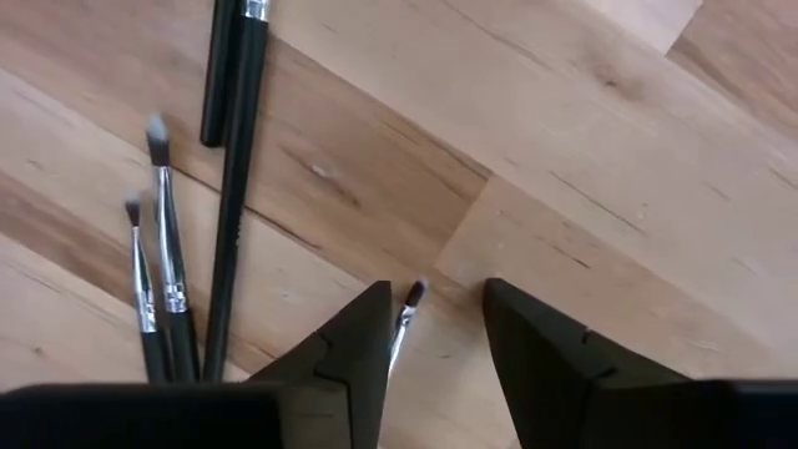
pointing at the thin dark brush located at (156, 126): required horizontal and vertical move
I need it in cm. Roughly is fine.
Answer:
left: 7cm; up: 4cm
